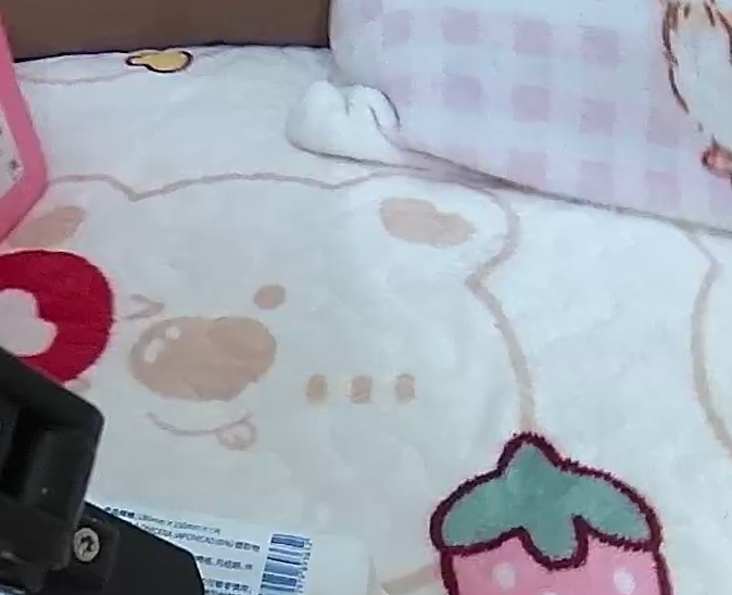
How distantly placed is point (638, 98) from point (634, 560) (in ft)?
0.60

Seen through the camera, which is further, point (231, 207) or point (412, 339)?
point (231, 207)

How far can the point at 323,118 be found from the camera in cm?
34.2

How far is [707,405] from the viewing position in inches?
9.29

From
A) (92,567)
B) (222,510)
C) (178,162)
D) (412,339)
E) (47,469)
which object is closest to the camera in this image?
(47,469)

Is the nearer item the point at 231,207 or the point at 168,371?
the point at 168,371

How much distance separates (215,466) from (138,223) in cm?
13.1

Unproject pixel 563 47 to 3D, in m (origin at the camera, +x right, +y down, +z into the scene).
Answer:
(0.080, -0.101, 0.304)

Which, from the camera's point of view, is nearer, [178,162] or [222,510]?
[222,510]

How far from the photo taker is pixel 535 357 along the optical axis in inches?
9.89

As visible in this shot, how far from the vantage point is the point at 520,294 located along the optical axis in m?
0.27

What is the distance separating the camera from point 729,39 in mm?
289

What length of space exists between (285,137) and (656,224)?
163 mm

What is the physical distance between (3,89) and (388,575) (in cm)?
24.2

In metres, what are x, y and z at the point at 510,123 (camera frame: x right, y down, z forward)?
(0.059, -0.070, 0.314)

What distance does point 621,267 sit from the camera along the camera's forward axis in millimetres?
285

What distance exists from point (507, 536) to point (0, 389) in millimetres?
156

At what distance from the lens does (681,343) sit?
257mm

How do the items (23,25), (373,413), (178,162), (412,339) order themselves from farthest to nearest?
1. (23,25)
2. (178,162)
3. (412,339)
4. (373,413)

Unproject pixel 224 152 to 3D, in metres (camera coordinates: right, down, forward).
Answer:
(-0.060, -0.065, 0.352)

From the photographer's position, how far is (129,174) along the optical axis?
34.3cm

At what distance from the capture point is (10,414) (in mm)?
73
